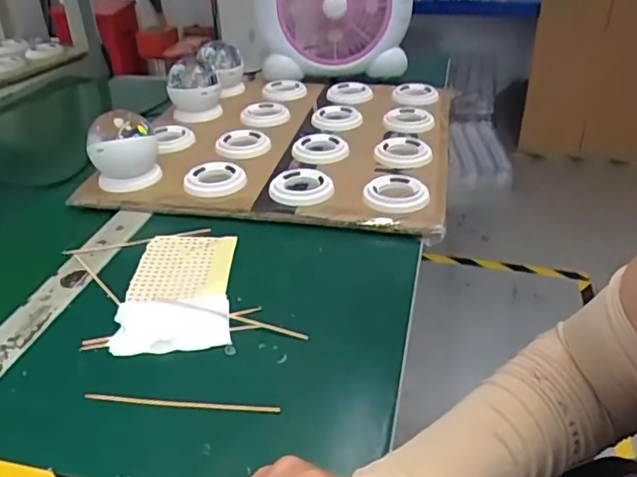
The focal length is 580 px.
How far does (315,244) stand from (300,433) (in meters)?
0.222

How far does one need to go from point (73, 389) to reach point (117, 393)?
0.035 metres

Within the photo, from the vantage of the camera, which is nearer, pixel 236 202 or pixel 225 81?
pixel 236 202

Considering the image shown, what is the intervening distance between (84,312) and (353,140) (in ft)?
1.395

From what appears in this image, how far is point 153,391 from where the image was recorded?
0.426 m

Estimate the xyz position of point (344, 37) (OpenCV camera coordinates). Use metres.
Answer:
(0.049, -0.380, 1.090)

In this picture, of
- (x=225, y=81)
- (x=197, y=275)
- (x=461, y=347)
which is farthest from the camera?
(x=461, y=347)

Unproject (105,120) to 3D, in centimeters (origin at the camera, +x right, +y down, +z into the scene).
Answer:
(-25.7, -14.2, 69.3)

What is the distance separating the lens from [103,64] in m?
1.447

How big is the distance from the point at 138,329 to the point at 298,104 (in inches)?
22.03

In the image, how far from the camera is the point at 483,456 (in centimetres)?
31.3

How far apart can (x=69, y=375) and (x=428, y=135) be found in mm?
559

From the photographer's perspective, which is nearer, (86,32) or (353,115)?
(353,115)

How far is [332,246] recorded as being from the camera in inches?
23.25

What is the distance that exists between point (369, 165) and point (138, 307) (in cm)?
36.6

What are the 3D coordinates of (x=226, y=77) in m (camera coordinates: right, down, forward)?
(-0.163, -0.285, 1.018)

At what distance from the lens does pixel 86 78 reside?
147.4 cm

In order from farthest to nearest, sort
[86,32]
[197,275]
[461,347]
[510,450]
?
[461,347]
[86,32]
[197,275]
[510,450]

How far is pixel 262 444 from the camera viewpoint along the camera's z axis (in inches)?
15.91

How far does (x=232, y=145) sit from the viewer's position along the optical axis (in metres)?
0.781

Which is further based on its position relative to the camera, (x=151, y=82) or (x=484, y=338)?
(x=484, y=338)

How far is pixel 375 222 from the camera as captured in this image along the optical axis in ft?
2.020

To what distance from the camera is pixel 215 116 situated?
96.0 centimetres
